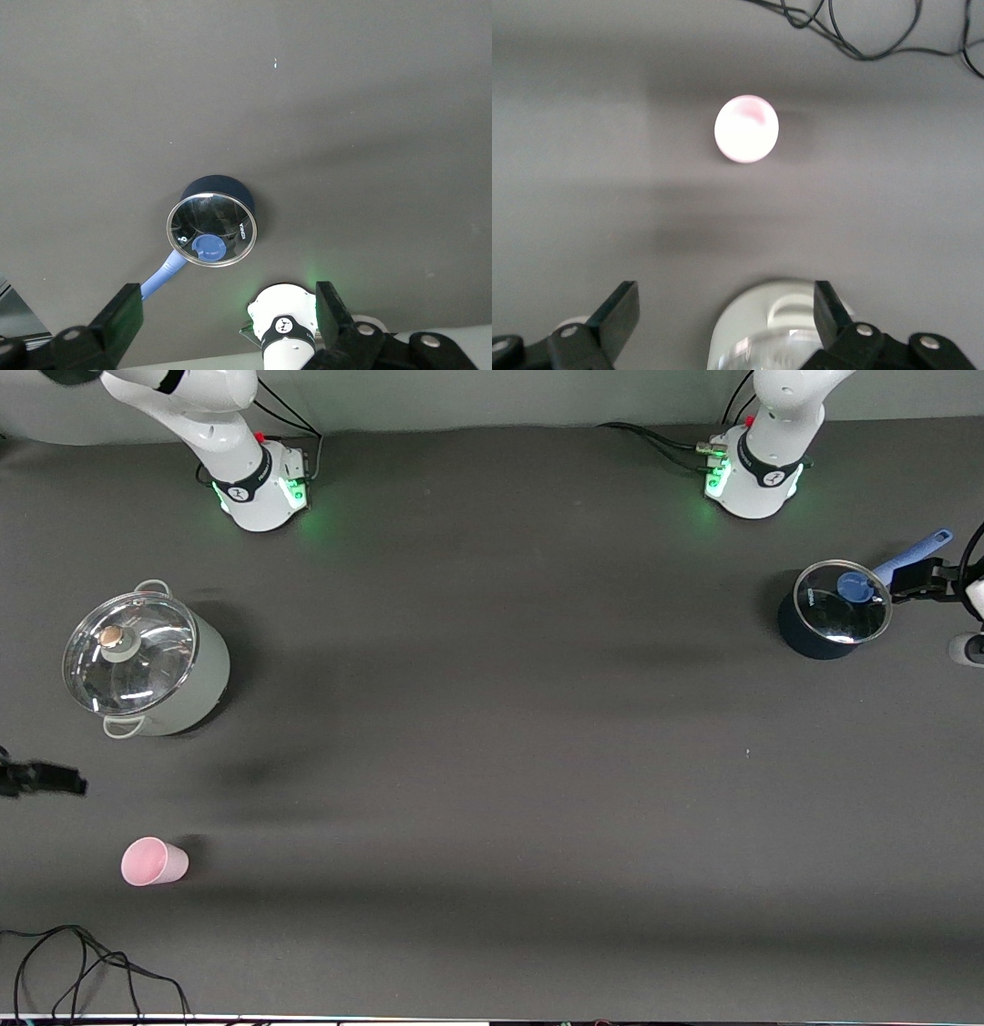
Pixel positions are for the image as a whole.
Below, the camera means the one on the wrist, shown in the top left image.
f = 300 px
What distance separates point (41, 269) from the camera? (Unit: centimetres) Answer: approx. 73.7 centimetres
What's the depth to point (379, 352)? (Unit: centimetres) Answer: approx. 9.5 centimetres
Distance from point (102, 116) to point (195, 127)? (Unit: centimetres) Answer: approx. 17.3 centimetres
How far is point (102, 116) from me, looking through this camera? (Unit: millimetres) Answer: approx. 550 millimetres
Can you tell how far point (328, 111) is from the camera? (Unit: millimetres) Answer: approx. 539 millimetres
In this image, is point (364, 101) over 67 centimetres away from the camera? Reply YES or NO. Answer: NO
